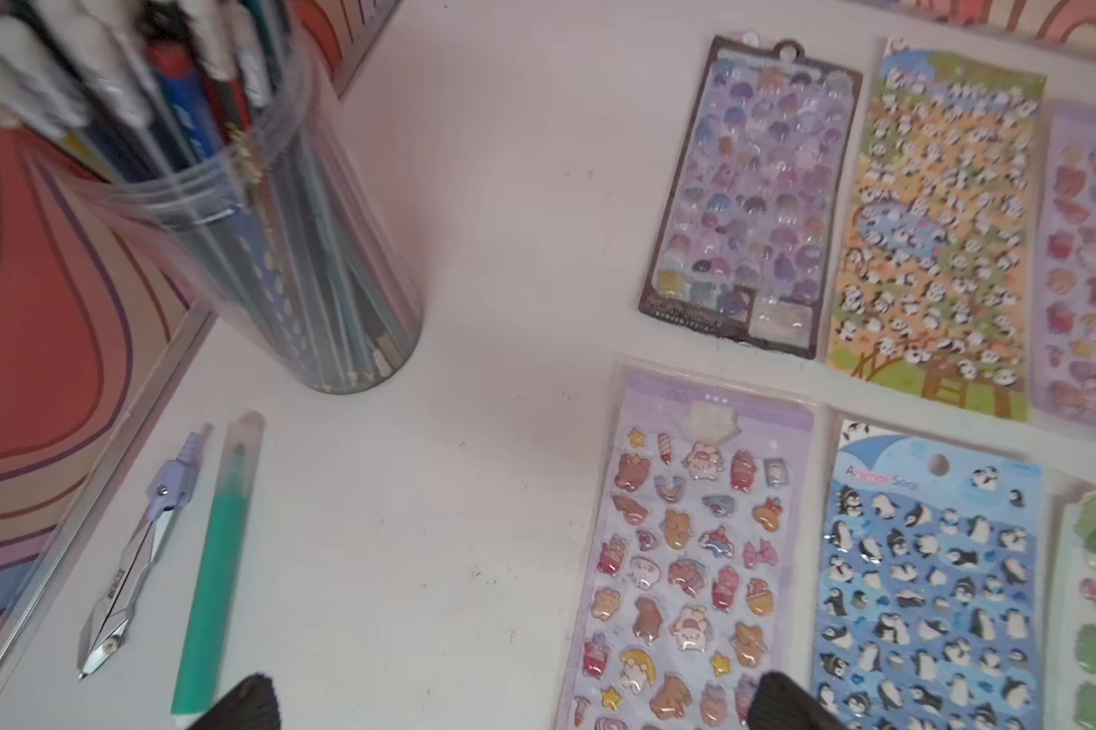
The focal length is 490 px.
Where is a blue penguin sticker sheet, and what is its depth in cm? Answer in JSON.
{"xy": [926, 663], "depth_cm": 22.2}
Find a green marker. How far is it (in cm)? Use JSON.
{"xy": [198, 675], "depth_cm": 23.3}
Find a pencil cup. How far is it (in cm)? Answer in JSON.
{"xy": [261, 223], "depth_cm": 16.0}
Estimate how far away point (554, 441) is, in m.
0.258
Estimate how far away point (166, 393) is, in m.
0.285
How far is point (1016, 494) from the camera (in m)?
0.238
